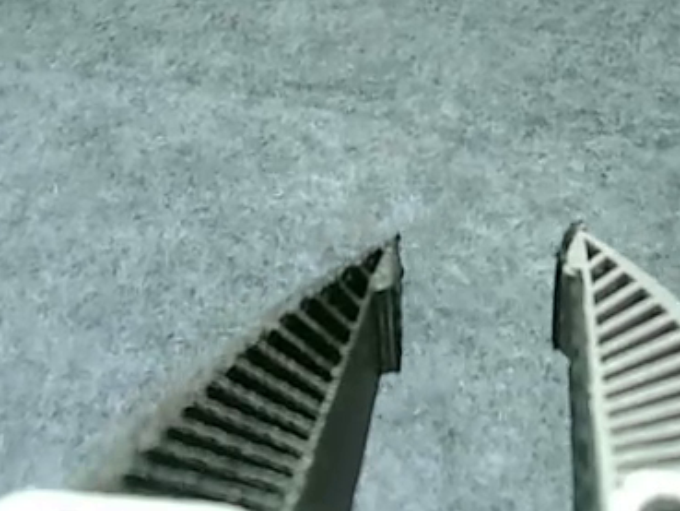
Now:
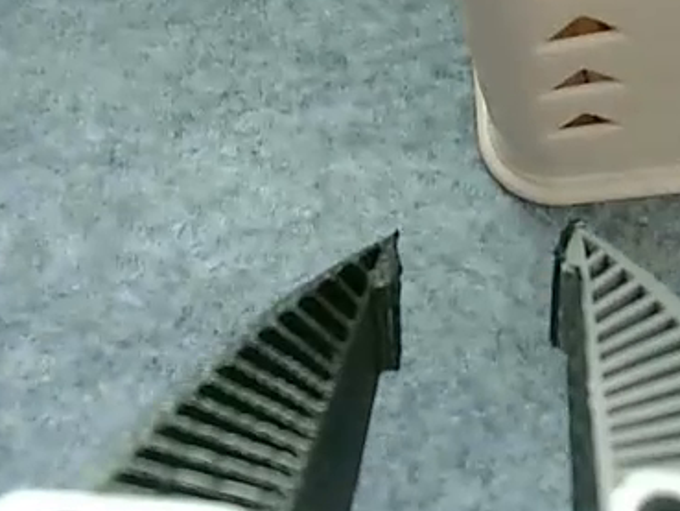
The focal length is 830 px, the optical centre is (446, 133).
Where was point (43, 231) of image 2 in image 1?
[387, 183]
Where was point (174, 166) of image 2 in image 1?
[519, 163]
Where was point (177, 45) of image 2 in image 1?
[544, 51]
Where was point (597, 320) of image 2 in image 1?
on the gripper
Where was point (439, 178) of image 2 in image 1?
out of view
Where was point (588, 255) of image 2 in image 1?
on the gripper
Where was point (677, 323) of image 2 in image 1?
on the gripper
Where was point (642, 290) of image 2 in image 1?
on the gripper
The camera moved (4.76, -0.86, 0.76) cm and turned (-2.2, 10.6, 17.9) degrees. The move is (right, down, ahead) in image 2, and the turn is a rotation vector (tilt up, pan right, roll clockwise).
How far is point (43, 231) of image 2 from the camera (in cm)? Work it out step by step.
In image 1: (387, 183)
Lens distortion: small
Corrected for the turn = (387, 183) rotated by (2.2, -10.6, -17.9) degrees = (246, 193)
Disparity in x = 246 − 43 = 203 px
Pixels from centre = 246 − 446 = -200 px
Depth = (focal length × move right − pixels from centre × move ahead) ÷ disparity = (830 × 4.76 − (-200) × 0.76) ÷ 203 = (3950.8 − (-152)) ÷ 203 = 4102.8 ÷ 203 = 20.2 cm
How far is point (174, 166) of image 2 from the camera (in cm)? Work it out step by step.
In image 1: (519, 163)
Lens distortion: small
Corrected for the turn = (519, 163) rotated by (2.2, -10.6, -17.9) degrees = (368, 132)
Disparity in x = 368 − 174 = 194 px
Pixels from centre = 368 − 446 = -78 px
Depth = (focal length × move right − pixels from centre × move ahead) ÷ disparity = (830 × 4.76 − (-78) × 0.76) ÷ 194 = (3950.8 − (-59.28)) ÷ 194 = 4010.08 ÷ 194 = 20.7 cm
